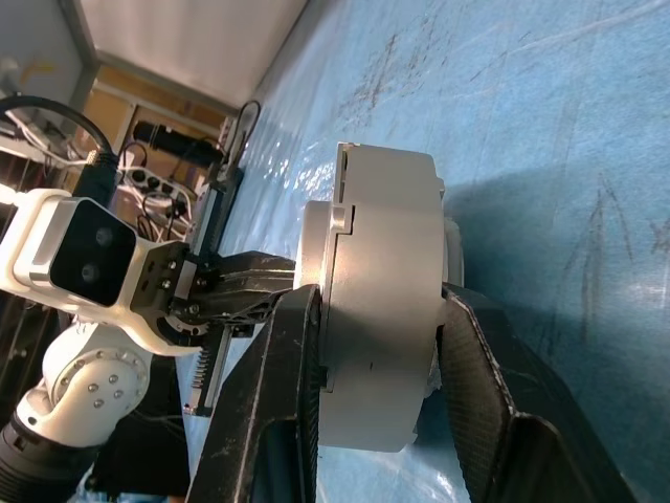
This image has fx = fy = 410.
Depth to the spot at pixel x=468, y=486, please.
~7.5 centimeters.
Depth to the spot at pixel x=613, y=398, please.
~8.8 centimeters.
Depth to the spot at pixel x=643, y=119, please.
~10.1 centimeters.
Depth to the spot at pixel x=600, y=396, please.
~9.0 centimeters.
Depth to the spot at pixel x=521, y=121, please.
~14.0 centimeters.
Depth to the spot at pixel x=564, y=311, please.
~10.3 centimeters.
